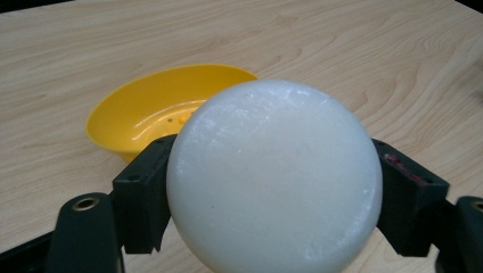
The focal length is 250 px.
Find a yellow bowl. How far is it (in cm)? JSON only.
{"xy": [145, 110], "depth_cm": 19.4}
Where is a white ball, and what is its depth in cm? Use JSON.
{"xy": [276, 178], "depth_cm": 7.0}
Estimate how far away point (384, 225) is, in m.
0.079
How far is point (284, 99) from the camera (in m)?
0.079
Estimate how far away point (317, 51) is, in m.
0.315
